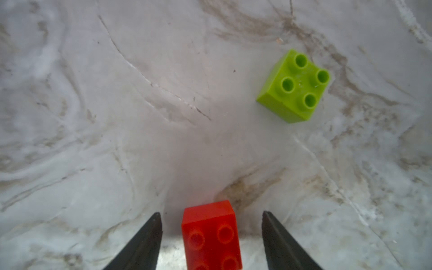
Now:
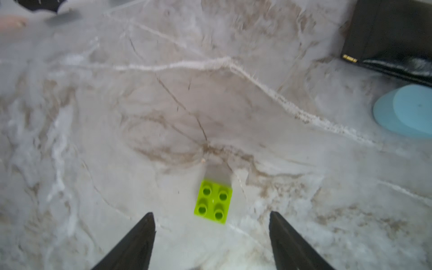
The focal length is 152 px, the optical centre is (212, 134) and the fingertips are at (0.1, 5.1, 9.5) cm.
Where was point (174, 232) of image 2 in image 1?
[214, 123]
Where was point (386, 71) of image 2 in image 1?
out of view
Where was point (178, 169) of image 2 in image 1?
[241, 38]
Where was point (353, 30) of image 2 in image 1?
out of view
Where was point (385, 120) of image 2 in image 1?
out of view
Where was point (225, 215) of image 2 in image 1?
[318, 104]
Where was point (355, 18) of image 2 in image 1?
out of view
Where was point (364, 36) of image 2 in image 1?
out of view
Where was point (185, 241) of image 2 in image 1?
[229, 141]
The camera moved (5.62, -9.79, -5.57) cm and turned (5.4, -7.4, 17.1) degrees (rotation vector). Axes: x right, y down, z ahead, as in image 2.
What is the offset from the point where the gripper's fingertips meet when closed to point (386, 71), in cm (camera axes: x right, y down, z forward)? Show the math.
Same point in image 1: out of view, so can't triangulate
Estimated depth ~ 15.7 cm
Right of the camera ~ 18.0 cm
Down from the camera ~ -6.0 cm
Offset = (right, down, depth) - fingertips = (18.0, -6.0, 15.7) - (0.1, 5.1, 9.5) = (17.9, -11.1, 6.2) cm
Between the fingers? no
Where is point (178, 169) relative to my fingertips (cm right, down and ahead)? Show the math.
Same point in image 1: (241, 38)
Lens distortion: small
With the camera's turn undone = (241, 38) rotated by (-5.4, 7.4, -17.1) degrees = (233, 48)
Disparity in y = 48 - 169 = -121 px
Pixels from centre = 48 - 134 = -86 px
Depth = (focal length * move down - pixels from centre * move ahead) / disparity = (152 * (-9.79) - (-86) * (-5.57)) / (-121) = (-1488.08 - 479.02) / (-121) = -1967.1 / (-121) = 16.3 cm
Right of the camera ~ -3.7 cm
Down from the camera ~ 3.5 cm
Offset = (right, down, depth) - fingertips = (-3.7, 3.5, 16.3) - (0.1, 5.1, 9.5) = (-3.8, -1.6, 6.8) cm
Between the fingers? no
